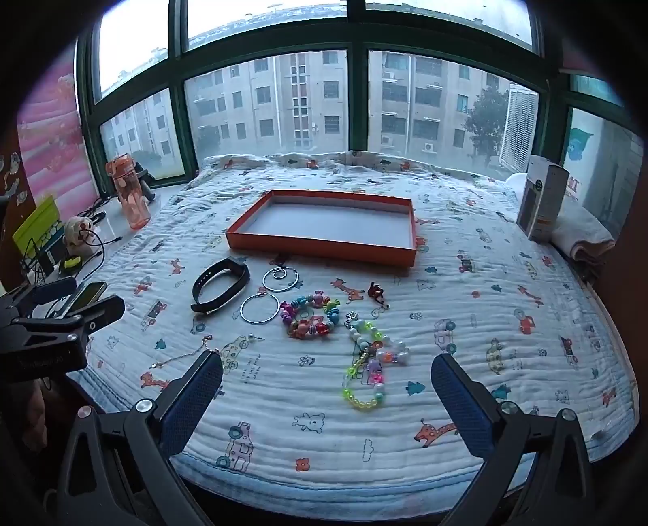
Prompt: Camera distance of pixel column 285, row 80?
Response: Pixel column 285, row 80 lies at roughly 56.2 centimeters from the camera.

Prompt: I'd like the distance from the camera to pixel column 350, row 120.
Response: In camera coordinates, pixel column 350, row 120 has a depth of 60.6 centimeters.

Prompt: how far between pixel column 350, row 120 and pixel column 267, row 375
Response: The actual distance between pixel column 350, row 120 and pixel column 267, row 375 is close to 68.1 centimeters.

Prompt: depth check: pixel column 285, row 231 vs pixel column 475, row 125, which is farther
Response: Between pixel column 285, row 231 and pixel column 475, row 125, the object deeper in the scene is pixel column 475, row 125.

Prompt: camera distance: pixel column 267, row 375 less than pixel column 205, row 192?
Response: Yep

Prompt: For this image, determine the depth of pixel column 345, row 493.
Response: Pixel column 345, row 493 is at a depth of 13.7 centimeters.

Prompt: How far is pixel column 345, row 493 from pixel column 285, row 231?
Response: As the crow flies, pixel column 345, row 493 to pixel column 285, row 231 is 39.3 centimeters.

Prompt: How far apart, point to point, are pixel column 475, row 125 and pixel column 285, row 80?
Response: Measured in 3D, the distance from pixel column 475, row 125 to pixel column 285, row 80 is 58.7 centimeters.

